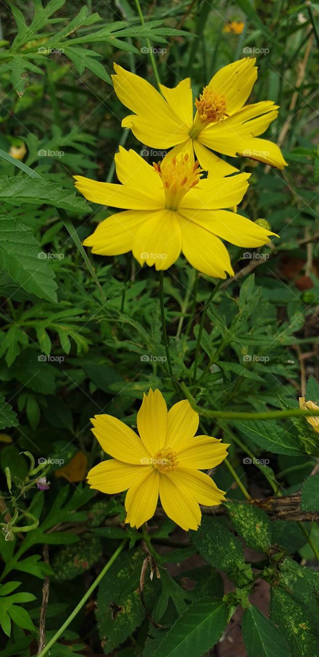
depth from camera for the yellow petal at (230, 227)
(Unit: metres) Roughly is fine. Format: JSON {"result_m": 0.23}
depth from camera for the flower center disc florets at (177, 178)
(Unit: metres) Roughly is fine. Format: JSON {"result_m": 0.23}
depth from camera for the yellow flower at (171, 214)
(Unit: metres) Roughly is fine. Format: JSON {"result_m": 0.23}
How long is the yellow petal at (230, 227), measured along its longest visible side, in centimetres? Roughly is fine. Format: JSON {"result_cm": 3}
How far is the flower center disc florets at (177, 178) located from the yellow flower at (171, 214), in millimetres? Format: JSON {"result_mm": 11}
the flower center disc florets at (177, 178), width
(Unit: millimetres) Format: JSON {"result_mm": 13}
